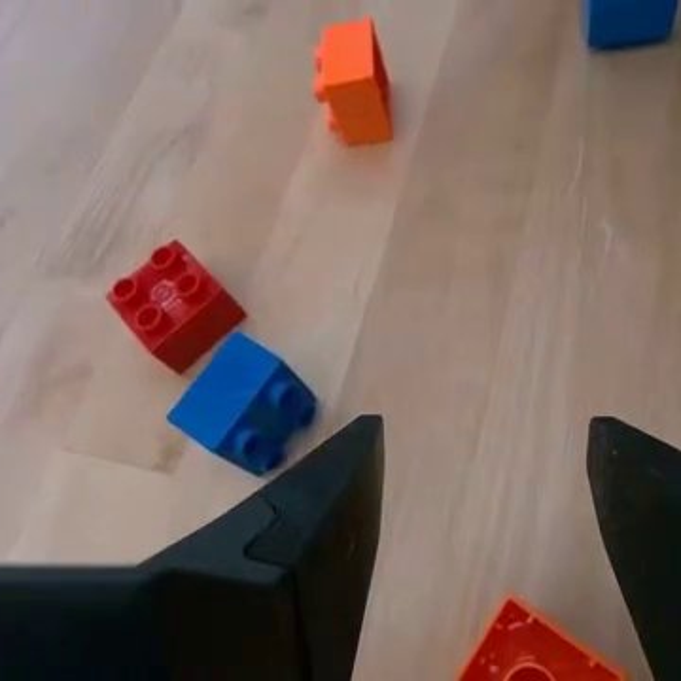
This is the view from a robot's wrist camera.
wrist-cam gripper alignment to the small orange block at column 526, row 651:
Right: 0 in / down: 2 in
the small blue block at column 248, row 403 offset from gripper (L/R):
Left: 2 in
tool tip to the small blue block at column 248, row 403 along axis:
2 in
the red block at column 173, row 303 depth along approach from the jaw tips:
4 in
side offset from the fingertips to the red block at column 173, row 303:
Left: 4 in
